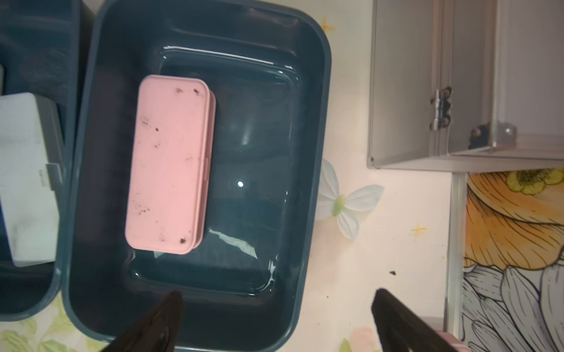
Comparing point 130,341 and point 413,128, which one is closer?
point 130,341

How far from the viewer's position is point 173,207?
0.793 ft

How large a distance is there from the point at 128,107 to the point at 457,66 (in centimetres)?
33.5

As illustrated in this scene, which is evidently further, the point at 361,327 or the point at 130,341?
the point at 361,327

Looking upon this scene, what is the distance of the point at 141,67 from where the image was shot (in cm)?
25.6

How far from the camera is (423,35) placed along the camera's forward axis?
17.8cm

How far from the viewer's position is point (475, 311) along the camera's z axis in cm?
29.6

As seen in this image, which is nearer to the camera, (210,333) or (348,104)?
(210,333)

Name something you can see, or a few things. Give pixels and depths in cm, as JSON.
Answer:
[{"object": "silver metal case", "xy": [427, 82], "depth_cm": 17.3}, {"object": "pink case", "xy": [169, 164], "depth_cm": 24.2}]

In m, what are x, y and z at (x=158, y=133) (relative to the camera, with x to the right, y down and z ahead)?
(-0.145, -0.057, 0.241)

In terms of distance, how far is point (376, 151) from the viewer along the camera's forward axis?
10.35 inches

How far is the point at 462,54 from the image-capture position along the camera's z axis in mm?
144

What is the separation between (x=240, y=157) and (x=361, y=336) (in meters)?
0.30

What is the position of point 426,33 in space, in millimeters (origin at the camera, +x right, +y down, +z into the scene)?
(132, -124, 174)

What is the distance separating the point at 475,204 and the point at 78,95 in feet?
1.74

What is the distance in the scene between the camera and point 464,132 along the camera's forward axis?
0.14m

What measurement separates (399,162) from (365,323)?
0.23 m

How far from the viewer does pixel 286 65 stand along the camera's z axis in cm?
27.4
